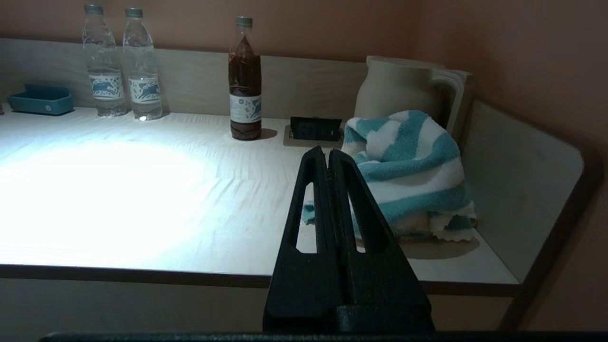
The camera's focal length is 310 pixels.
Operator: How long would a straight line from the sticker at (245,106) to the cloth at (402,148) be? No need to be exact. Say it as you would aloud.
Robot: thirty-four centimetres
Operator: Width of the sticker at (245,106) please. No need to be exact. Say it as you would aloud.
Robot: six centimetres
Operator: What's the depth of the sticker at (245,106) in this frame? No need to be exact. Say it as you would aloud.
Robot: sixty centimetres
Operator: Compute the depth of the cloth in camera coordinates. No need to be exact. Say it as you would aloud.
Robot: thirty-seven centimetres
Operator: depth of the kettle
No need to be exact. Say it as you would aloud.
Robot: forty-five centimetres
